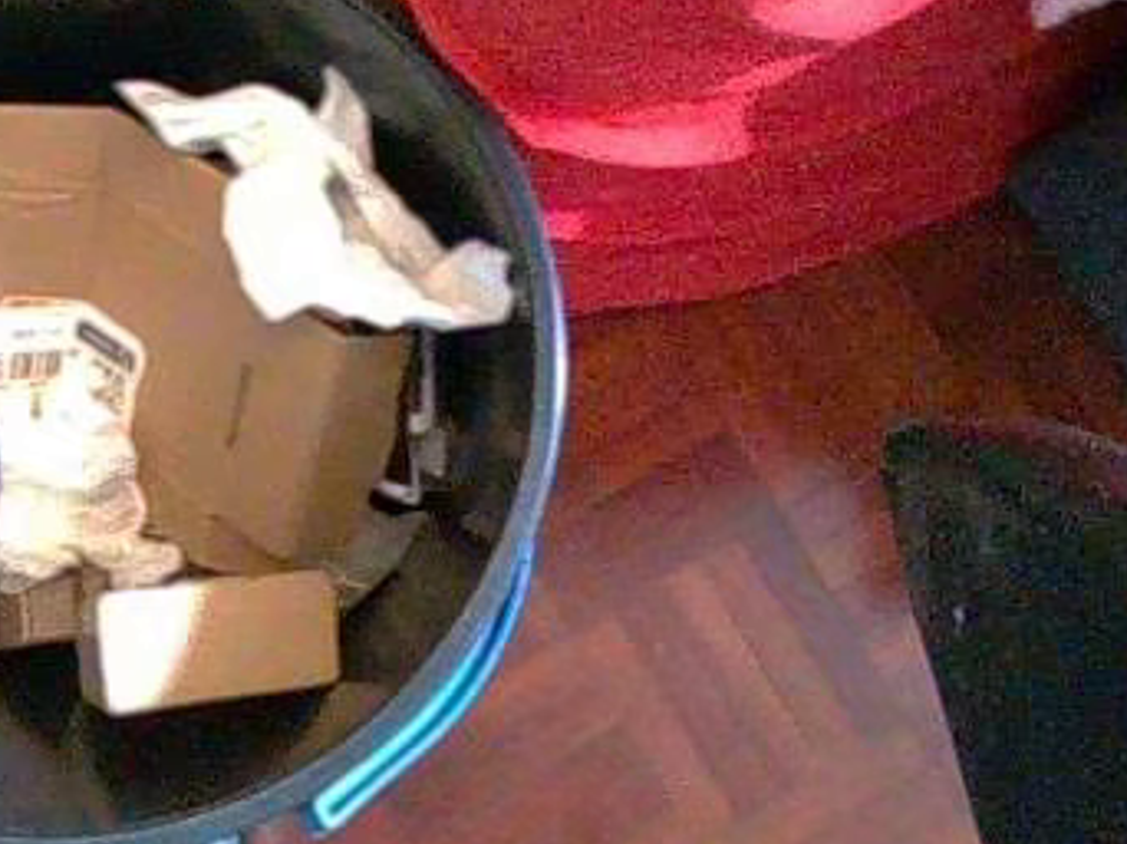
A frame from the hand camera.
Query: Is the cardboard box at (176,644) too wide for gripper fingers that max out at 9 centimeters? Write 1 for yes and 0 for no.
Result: 0
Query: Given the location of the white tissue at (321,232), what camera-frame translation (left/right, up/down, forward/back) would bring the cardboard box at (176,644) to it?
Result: 5.0 centimeters to the right, 13.8 centimeters up and 1.7 centimeters back
